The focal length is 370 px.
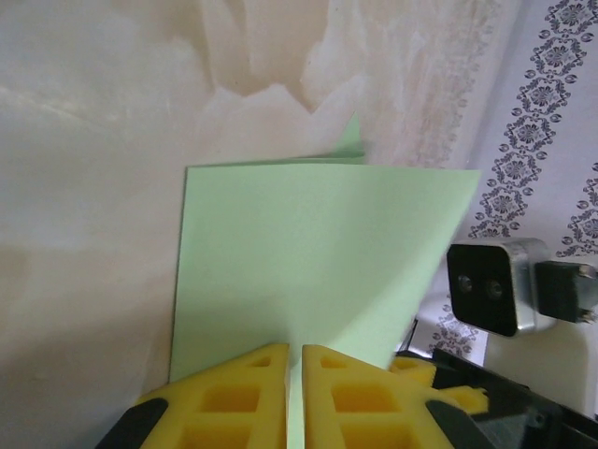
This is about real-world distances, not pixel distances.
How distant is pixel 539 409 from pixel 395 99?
0.419ft

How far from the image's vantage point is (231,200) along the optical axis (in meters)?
0.07

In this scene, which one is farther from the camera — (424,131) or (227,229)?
(424,131)

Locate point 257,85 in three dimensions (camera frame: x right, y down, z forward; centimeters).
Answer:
(-0.6, -2.5, 6.5)

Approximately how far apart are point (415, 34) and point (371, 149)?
0.154ft

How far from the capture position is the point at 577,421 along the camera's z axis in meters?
0.14

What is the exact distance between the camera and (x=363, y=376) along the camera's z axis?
73mm

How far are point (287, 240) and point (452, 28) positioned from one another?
167mm

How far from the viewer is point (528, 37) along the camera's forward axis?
0.58 m

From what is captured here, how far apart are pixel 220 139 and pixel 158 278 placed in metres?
0.03

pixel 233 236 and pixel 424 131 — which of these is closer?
pixel 233 236

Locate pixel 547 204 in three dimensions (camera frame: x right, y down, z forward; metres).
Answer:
(0.411, -0.038, 0.588)

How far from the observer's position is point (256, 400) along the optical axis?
0.230ft

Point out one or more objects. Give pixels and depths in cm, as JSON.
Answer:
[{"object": "paper", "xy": [308, 253], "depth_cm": 9.4}]

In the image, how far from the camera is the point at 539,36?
22.47 inches

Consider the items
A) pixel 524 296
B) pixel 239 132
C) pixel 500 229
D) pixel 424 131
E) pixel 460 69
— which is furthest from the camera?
pixel 500 229

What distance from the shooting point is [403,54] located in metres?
0.13

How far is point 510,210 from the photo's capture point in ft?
2.01
